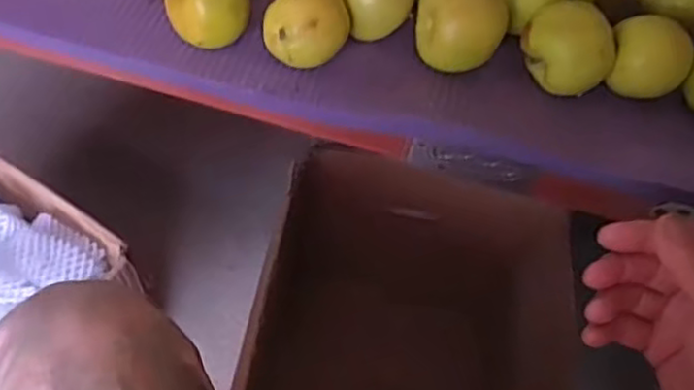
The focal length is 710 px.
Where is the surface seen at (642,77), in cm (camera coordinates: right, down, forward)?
(19.9, -7.9, 51.9)

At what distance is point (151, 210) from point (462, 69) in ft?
2.213

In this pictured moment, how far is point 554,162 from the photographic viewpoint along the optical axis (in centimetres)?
52.0

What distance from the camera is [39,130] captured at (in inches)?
41.52

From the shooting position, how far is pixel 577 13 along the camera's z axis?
19.92 inches

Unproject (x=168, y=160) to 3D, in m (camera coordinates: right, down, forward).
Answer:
(-0.272, -0.050, 1.054)

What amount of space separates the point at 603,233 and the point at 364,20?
0.759ft

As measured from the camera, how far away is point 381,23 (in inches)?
20.90

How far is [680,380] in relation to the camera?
14.63 inches

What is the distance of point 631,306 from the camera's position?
0.406 meters

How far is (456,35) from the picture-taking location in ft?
1.687

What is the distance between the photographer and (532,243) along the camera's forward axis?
788 millimetres

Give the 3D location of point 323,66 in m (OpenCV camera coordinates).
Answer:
(-0.020, -0.094, 0.537)

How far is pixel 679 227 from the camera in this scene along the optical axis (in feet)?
1.217
